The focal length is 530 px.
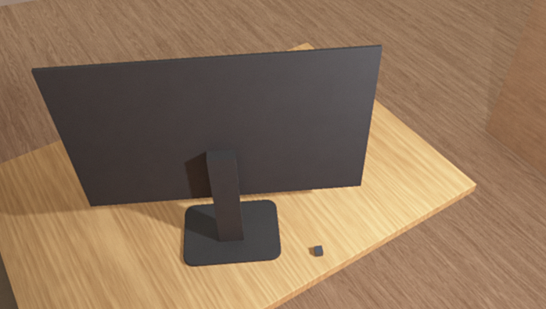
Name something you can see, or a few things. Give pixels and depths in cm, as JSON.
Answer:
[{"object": "monitor", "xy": [217, 136], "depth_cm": 100.0}]

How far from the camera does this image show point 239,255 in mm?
1177

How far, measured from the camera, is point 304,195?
130.4cm

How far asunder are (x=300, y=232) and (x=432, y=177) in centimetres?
37.4

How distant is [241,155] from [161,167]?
160 millimetres

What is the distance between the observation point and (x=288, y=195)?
1305 mm

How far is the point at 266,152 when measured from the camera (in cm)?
104.1

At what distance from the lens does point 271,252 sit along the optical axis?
1.181 meters

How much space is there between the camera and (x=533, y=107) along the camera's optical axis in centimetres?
243.4

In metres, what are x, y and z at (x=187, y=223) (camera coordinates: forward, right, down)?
(1.241, -0.201, 0.161)

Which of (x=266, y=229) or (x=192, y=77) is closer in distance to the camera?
(x=192, y=77)

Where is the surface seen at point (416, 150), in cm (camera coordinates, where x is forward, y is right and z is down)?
(140.2, 37.8, -1.0)

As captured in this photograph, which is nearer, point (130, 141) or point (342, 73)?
point (342, 73)

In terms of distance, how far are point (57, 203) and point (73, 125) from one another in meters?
0.429

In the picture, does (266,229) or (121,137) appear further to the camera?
(266,229)

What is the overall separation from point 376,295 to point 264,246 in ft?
3.565

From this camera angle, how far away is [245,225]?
123.3 cm

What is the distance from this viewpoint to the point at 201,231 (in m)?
1.225
